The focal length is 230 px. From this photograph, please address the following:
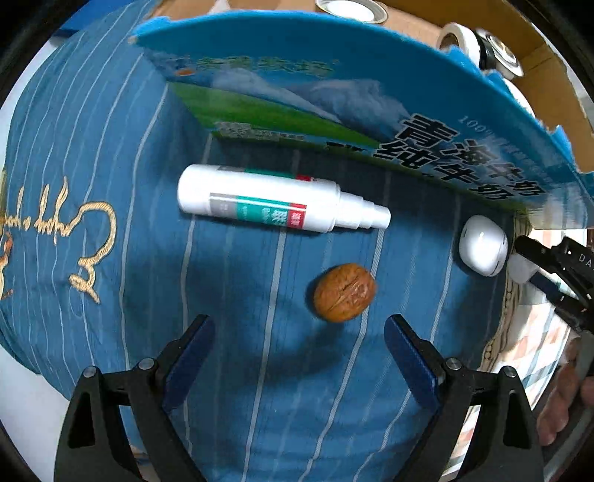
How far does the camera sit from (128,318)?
13.4 cm

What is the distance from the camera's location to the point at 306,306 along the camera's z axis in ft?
0.436

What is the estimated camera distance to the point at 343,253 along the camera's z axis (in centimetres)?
13.0

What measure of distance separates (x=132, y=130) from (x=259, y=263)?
147 mm

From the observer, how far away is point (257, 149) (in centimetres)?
12.6

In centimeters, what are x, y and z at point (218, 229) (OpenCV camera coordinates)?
(-4.7, -1.3, 13.0)

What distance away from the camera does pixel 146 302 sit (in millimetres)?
133

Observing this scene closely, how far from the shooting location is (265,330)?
0.440 ft

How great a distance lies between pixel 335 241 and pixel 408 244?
4.7 centimetres

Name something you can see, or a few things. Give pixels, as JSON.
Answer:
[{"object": "blue striped cloth", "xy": [111, 156]}]

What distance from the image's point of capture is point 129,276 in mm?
132

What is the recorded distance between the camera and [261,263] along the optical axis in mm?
131

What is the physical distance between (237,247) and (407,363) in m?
0.109

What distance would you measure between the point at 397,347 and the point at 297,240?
0.259ft

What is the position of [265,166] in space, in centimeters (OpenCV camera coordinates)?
(-1.9, -5.0, 12.7)
